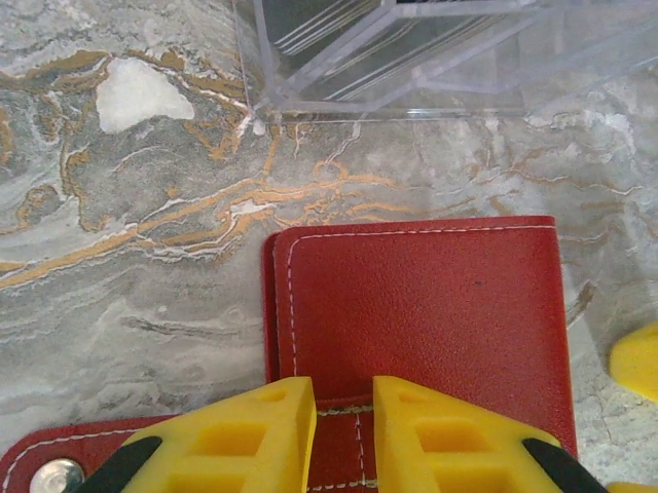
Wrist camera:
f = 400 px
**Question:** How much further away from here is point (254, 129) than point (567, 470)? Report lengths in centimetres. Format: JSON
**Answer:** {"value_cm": 5.2}

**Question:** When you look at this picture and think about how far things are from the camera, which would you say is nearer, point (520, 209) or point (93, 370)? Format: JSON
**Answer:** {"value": "point (93, 370)"}

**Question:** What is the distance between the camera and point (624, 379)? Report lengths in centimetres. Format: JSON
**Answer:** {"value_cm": 14.0}

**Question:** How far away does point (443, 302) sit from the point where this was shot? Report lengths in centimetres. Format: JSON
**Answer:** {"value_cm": 9.8}

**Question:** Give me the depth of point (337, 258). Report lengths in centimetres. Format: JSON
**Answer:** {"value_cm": 9.6}

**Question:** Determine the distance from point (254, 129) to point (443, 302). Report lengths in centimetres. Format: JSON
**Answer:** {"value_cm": 6.6}

